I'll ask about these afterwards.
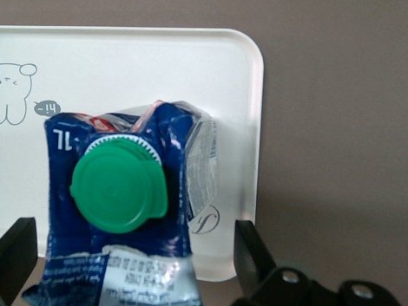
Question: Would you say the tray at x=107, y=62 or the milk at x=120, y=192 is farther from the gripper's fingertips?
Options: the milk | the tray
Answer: the tray

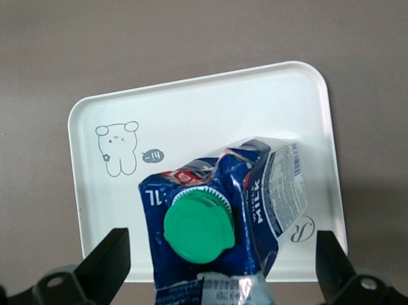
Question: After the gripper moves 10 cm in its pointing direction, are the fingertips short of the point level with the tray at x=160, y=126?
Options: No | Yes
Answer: Yes

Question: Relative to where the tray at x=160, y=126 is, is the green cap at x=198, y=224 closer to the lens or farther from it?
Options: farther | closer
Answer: closer

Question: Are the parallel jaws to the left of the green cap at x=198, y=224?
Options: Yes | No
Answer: No

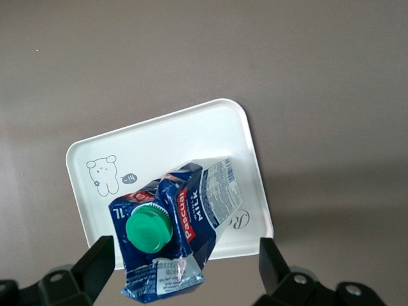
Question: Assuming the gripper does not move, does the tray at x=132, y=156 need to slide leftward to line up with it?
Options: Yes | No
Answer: No

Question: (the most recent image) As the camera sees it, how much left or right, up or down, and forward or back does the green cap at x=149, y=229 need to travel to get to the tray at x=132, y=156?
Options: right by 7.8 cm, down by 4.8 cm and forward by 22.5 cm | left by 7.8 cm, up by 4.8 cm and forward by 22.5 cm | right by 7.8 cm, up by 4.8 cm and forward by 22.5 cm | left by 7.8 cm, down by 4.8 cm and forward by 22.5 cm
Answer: left by 7.8 cm, up by 4.8 cm and forward by 22.5 cm

